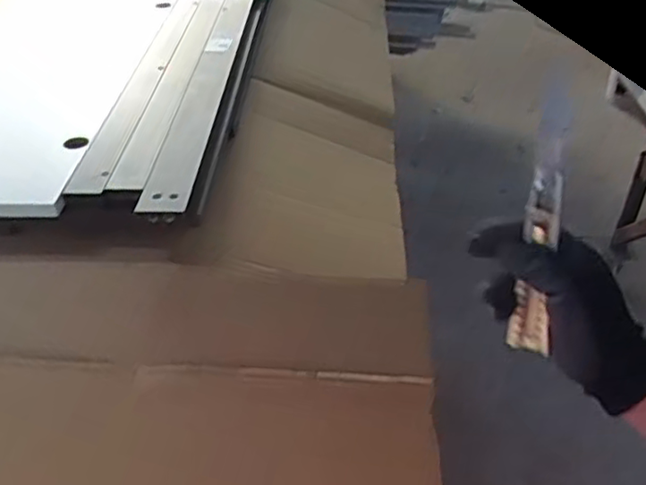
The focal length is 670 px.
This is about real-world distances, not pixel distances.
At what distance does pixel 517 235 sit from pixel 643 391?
14.2 cm

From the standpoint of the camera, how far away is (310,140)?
115.9 cm

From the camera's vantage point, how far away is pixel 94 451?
697mm

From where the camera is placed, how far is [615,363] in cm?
45.7

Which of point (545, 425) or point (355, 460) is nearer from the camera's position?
point (355, 460)

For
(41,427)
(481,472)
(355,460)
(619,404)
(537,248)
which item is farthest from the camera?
(481,472)

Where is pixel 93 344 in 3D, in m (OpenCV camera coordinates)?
(-0.236, 0.106, 0.693)

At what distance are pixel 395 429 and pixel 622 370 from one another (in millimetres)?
330

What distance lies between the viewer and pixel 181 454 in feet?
2.348

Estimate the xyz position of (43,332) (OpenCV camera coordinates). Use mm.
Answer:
(-286, 92, 689)

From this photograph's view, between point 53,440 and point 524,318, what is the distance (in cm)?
48.2

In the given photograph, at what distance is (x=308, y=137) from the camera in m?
1.156

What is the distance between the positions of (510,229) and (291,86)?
2.658 feet

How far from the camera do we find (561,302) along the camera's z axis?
46.9cm

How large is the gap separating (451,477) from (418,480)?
0.899 metres

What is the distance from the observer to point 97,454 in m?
0.699

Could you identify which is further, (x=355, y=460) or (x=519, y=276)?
(x=355, y=460)

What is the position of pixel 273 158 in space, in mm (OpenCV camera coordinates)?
(-85, -144, 1156)

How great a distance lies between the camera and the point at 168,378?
683mm

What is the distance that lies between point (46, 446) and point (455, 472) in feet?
3.755

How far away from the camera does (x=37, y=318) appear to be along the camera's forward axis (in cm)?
68.6

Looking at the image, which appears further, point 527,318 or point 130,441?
point 130,441

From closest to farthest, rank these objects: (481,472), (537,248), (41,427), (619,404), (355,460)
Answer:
(619,404) < (537,248) < (41,427) < (355,460) < (481,472)
